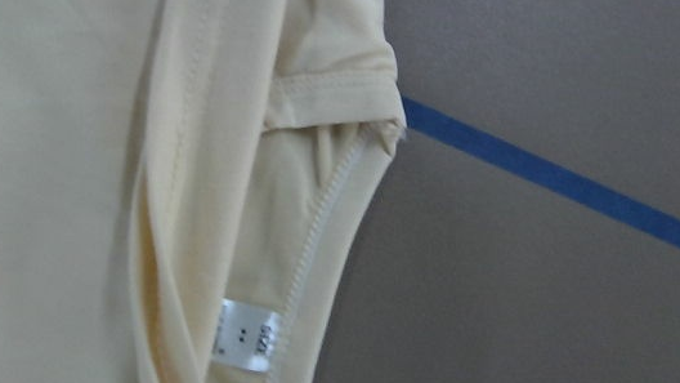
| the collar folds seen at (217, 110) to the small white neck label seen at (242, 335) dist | 77 mm. |
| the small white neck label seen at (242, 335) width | 20 mm. |
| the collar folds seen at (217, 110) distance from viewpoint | 201 mm. |
